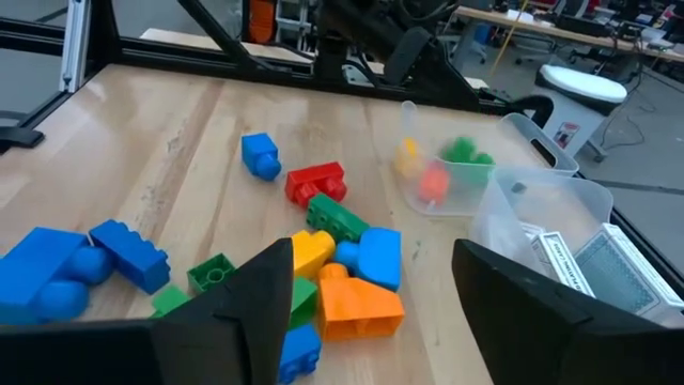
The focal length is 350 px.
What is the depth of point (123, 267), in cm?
27.1
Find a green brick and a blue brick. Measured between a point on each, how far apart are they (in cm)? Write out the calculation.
Green brick: pixel (207, 273), depth ~ 28.1 cm
Blue brick: pixel (141, 265), depth ~ 25.9 cm
Gap in the image plane ~ 4.3 cm
Depth gap = 28.1 - 25.9 = 2.2 cm
Distance = sqrt(gap in the image plane**2 + depth gap**2) = sqrt(4.3**2 + 2.2**2) = 4.8 cm
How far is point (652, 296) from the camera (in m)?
0.28
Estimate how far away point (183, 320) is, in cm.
5.9
